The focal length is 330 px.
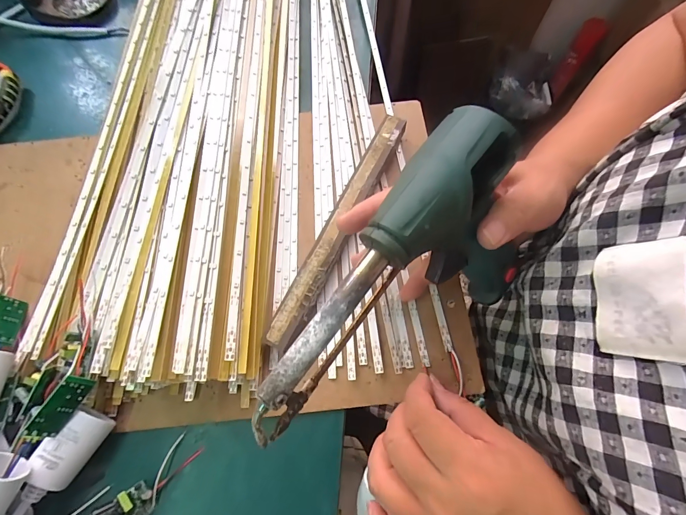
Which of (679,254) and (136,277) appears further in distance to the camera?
(136,277)

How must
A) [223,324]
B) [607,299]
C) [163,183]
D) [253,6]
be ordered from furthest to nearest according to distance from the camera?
[253,6]
[163,183]
[223,324]
[607,299]

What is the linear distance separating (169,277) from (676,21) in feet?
1.355

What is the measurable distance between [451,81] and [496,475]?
1.058 m

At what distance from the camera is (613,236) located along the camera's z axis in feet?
0.595

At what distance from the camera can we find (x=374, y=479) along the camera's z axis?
195mm

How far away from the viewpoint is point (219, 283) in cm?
23.6

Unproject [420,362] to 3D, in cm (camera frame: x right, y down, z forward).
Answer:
(5.7, 7.7, 24.5)

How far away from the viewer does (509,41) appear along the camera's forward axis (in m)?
0.886

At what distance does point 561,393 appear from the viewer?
17.8 cm

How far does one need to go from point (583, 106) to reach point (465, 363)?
220 millimetres

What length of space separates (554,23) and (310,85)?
872mm

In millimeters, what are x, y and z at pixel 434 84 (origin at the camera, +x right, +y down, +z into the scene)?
(273, -511, 982)

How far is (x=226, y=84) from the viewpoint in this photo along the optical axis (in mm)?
292

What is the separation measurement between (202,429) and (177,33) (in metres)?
0.344

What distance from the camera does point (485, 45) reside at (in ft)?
2.949

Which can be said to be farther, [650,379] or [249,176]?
[249,176]

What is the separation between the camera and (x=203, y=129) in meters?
0.276

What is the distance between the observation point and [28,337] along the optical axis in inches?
9.48

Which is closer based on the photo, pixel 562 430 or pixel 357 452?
pixel 562 430

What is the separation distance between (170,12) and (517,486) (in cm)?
46.9

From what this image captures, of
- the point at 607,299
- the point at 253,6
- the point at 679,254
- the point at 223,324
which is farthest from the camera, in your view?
the point at 253,6

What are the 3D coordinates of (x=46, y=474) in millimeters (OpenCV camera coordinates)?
(-180, 132, 201)
